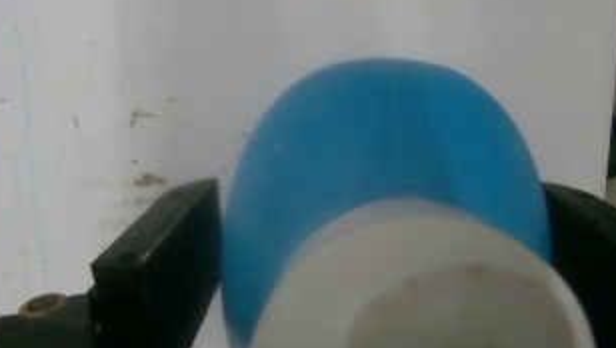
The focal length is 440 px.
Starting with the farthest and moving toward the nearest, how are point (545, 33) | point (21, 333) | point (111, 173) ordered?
point (111, 173)
point (545, 33)
point (21, 333)

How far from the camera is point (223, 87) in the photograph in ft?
0.727

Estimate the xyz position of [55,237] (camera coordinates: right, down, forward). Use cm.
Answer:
(-13.5, 3.4, 23.7)

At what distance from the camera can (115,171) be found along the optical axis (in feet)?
0.755

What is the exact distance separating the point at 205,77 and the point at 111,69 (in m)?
0.047

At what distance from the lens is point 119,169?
23.0cm

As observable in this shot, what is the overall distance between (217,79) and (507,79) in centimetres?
14.5

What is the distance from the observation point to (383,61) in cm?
21.1

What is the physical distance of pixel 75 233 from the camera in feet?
0.773

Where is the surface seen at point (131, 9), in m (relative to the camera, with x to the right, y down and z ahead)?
(-0.086, -0.081, 0.220)

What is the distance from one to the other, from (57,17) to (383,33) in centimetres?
16.1

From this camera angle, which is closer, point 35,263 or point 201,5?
point 201,5

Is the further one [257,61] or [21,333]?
[257,61]

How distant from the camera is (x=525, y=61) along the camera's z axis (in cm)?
21.1

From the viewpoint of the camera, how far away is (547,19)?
209 millimetres

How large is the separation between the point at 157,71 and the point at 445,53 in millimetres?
143

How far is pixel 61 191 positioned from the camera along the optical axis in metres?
0.234
